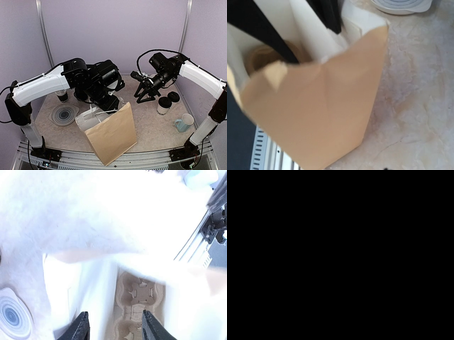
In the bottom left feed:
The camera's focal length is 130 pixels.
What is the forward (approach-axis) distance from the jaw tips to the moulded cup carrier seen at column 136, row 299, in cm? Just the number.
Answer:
17.5
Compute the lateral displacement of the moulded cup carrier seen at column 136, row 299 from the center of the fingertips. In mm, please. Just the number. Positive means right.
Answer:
62
